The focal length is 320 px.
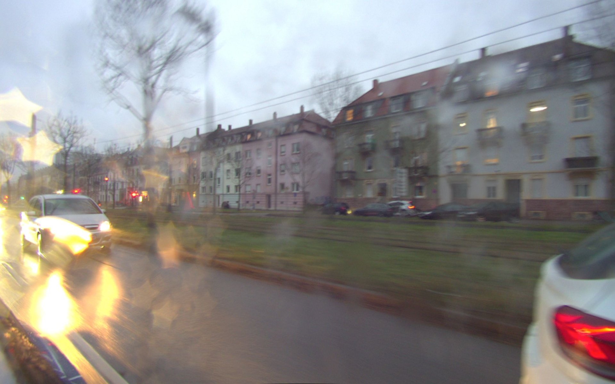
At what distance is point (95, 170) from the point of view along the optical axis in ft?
178

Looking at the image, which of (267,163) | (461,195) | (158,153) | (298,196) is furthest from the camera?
(267,163)

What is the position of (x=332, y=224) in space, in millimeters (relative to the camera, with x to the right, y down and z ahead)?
(1675, 1889, 18269)

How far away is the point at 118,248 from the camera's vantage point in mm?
9695

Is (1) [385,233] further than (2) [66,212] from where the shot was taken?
Yes

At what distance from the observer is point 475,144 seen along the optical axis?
33634 millimetres

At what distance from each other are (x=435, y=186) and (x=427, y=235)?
25.8 metres

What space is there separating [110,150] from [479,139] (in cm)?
4723

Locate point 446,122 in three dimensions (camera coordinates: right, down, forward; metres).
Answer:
(16.02, -7.43, 35.67)

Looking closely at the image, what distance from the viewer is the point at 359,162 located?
1693 inches

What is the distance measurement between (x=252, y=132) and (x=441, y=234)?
50184 mm

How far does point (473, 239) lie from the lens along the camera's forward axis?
1100cm

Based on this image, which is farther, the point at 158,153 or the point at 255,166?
the point at 255,166

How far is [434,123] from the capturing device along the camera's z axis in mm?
36554

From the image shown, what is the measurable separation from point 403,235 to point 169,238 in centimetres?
881

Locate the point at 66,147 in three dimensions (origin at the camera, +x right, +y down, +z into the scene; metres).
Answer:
(-14.88, -2.64, 20.11)

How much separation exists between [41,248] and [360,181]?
3735 cm

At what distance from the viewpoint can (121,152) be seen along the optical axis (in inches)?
1838

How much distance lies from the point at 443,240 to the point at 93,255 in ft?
35.3

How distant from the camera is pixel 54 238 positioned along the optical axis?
8768mm

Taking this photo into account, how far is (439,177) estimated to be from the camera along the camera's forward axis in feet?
118

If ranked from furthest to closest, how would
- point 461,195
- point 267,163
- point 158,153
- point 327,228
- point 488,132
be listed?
point 267,163 > point 158,153 > point 461,195 > point 488,132 > point 327,228

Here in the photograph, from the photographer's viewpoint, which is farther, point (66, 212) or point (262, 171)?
point (262, 171)
